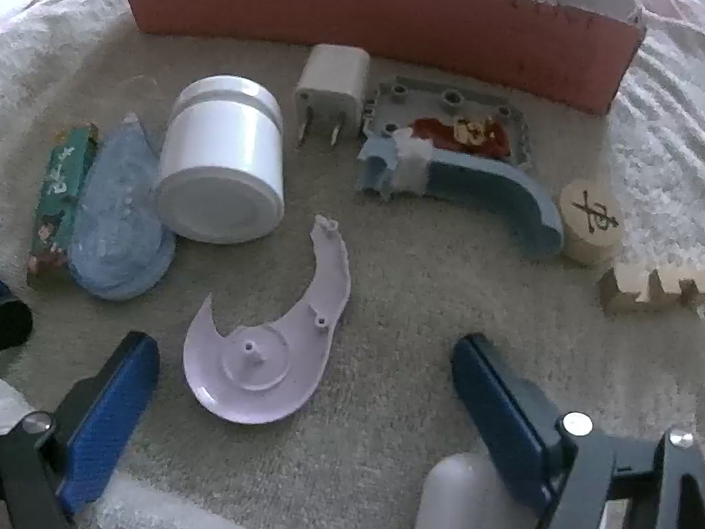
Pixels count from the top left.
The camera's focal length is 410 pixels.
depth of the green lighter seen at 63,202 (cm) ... 15
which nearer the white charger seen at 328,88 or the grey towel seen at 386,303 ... grey towel
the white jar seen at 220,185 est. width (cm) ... 4
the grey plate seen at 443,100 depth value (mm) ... 159
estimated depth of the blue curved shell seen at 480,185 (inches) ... 5
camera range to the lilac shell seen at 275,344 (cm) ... 12
